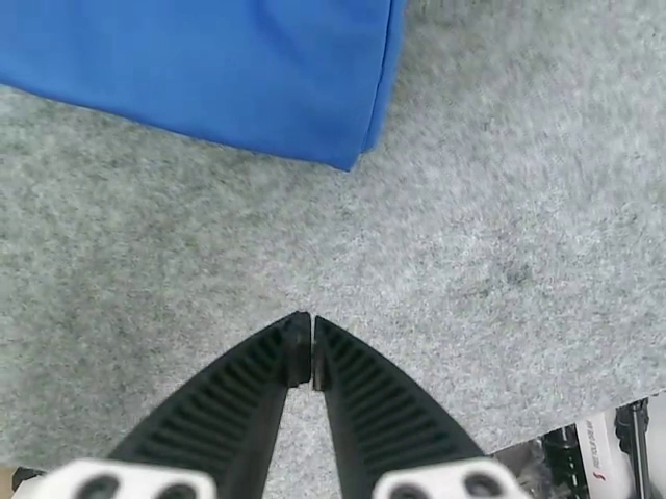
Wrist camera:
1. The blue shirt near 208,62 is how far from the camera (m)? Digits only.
0.173
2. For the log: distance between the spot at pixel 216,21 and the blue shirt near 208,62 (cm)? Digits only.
1.5
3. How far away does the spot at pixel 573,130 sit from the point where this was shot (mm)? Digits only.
226
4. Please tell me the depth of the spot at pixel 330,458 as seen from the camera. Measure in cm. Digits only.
25.5
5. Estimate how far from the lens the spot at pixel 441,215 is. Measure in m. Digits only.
0.227
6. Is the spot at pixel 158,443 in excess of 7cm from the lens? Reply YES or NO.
YES.
